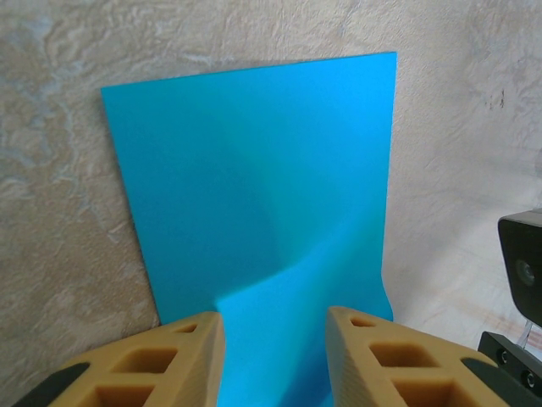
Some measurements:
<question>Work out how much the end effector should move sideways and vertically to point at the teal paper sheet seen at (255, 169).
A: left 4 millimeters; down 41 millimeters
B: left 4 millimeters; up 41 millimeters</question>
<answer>B</answer>
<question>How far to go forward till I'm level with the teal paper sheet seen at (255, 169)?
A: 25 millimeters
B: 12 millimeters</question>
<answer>B</answer>
